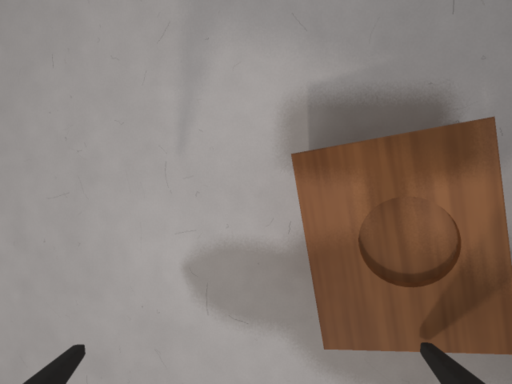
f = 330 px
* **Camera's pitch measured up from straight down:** 21 degrees
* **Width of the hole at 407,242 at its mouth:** 0.030 meters
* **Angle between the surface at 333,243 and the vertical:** 90 degrees
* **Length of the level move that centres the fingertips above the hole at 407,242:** 0.055 meters
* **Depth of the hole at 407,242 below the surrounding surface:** 0.004 meters
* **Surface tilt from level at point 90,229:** 0 degrees
